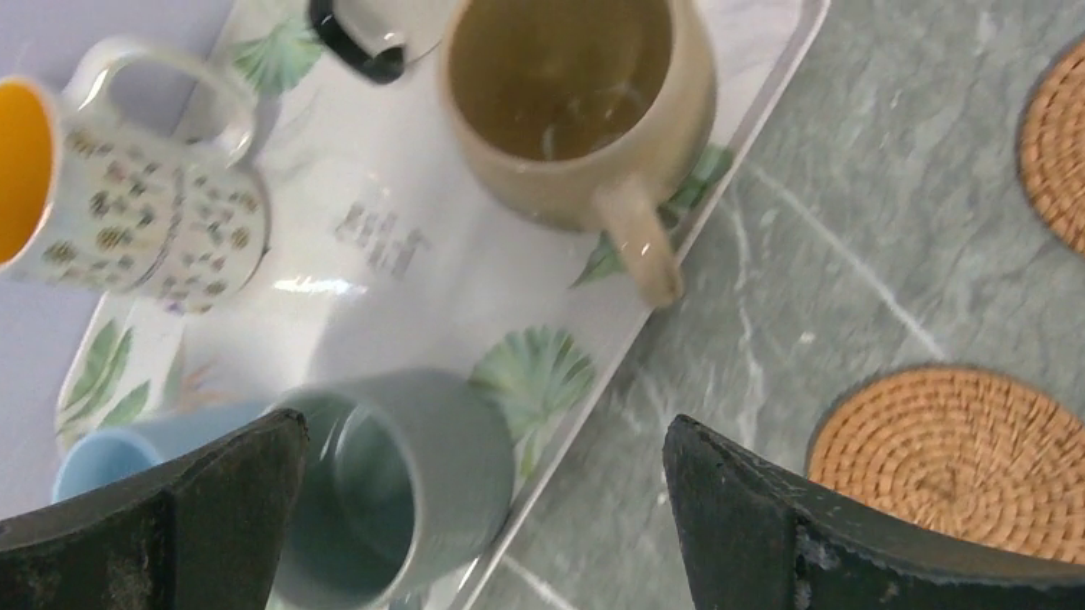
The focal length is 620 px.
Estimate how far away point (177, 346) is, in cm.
38.7
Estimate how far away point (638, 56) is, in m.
0.257
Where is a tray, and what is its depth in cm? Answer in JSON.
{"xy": [407, 279], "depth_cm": 32.5}
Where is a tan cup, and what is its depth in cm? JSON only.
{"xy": [577, 78], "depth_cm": 27.6}
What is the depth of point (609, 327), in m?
0.287
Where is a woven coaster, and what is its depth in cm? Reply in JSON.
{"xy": [946, 446], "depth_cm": 23.6}
